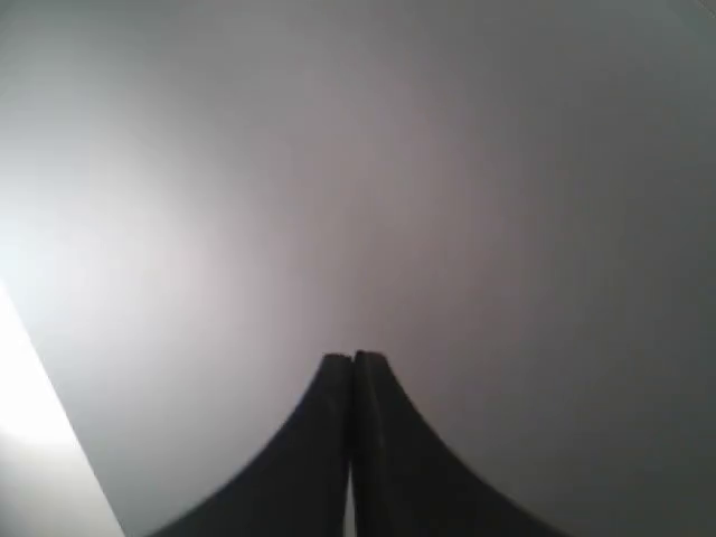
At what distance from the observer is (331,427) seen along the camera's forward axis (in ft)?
0.28

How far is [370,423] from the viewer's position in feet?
0.29

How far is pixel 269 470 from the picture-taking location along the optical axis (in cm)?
7.3

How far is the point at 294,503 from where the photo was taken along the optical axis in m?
0.07

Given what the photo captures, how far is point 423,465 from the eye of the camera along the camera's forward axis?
0.07m

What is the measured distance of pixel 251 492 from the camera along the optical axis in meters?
0.07
